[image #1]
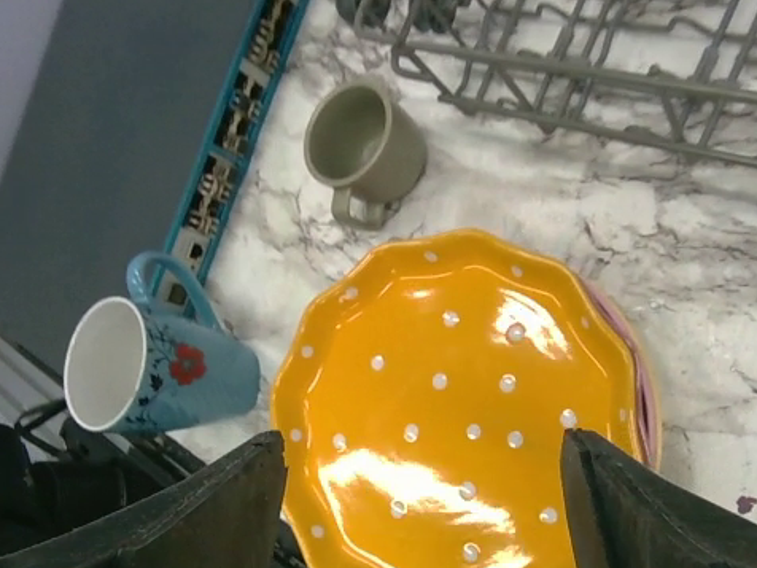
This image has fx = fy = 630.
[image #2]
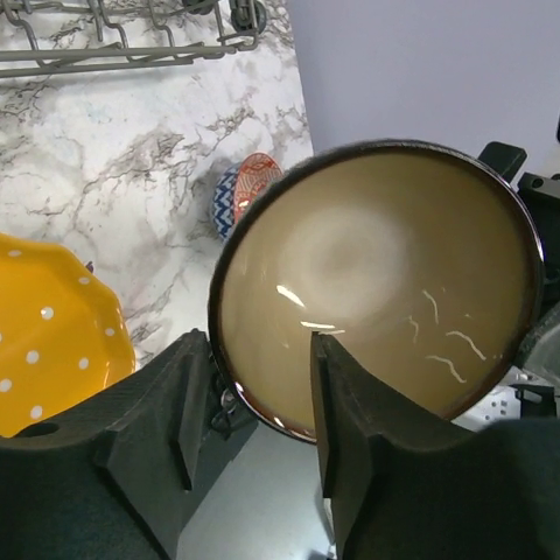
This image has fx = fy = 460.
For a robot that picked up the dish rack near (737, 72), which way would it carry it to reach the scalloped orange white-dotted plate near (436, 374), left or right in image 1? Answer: left
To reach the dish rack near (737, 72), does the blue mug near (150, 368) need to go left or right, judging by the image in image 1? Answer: right
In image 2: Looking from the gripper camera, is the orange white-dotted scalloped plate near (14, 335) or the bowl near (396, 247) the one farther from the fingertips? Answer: the orange white-dotted scalloped plate
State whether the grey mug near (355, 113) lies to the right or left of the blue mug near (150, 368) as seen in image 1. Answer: right
